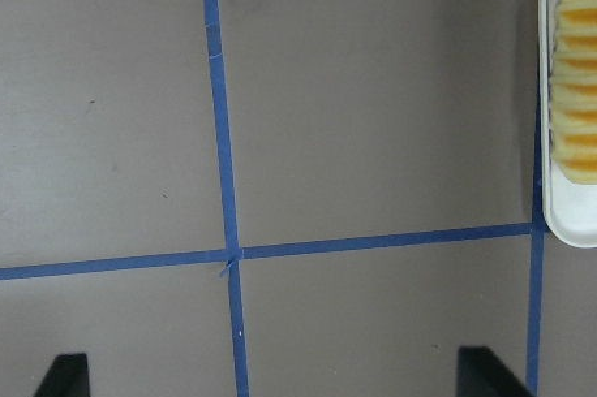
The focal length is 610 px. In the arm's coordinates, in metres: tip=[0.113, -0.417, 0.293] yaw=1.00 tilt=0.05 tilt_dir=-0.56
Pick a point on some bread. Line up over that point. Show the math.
Bread: pixel (593, 81)
Spot straight below the gripper: (240, 157)
Offset right in the picture: about 0.236 m
Offset up in the picture: about 0.055 m
Picture right, in the arm's axes = (cos(yaw), sin(yaw)) = (cos(1.00), sin(1.00)) = (0.540, 0.841)
Picture up, in the arm's axes = (-sin(yaw), cos(yaw)) = (-0.841, 0.540)
Move = offset right * picture right + offset up * picture up = 0.236 * (0.540, 0.841) + 0.055 * (-0.841, 0.540) = (0.081, 0.228) m
Target = tip + move = (0.113, -0.417) + (0.081, 0.228) = (0.194, -0.189) m
Length of the move = sqrt(0.081^2 + 0.228^2) = 0.242 m
Lined up before moving (within 0.02 m)? 0.242 >= 0.02, so no
